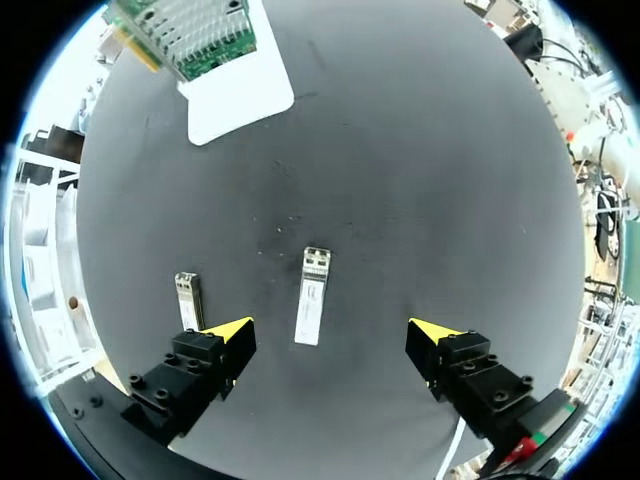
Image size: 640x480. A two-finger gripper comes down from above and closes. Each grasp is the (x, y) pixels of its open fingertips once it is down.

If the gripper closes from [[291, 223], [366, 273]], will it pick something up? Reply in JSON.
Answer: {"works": false, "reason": "slips"}

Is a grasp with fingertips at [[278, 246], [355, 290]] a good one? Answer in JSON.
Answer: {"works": true}

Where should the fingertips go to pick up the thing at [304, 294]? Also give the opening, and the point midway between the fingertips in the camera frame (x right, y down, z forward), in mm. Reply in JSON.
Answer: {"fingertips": [[264, 298], [361, 306]], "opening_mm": 58, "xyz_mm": [-10, 34, 120]}

